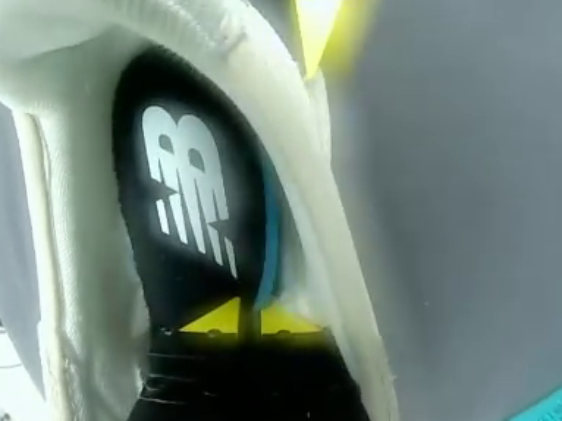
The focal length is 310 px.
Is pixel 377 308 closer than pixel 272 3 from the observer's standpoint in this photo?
No

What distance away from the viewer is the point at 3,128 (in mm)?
141

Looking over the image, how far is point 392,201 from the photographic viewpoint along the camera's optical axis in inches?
5.30

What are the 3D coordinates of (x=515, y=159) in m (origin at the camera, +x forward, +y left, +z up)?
(0.126, -0.124, 0.023)

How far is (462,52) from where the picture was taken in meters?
0.118

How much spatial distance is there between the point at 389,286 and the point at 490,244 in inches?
2.38

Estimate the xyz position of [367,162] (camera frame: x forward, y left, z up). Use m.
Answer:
(0.132, -0.038, 0.021)

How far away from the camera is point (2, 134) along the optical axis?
0.142 m

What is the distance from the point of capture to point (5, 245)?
0.157 meters

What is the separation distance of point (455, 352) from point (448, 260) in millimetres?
63

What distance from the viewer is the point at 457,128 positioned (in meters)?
0.126

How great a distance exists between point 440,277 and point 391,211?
1.82 inches

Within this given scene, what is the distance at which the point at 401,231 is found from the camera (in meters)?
0.137

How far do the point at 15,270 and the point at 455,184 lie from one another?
0.281m

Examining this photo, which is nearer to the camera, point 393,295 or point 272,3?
point 272,3

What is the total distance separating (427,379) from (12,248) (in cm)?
28.6

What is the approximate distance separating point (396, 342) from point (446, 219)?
0.228 feet

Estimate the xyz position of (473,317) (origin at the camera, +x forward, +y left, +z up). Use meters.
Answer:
(0.143, -0.109, -0.062)

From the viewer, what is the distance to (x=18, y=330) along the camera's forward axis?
17.3 cm

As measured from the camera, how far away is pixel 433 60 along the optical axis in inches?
4.76
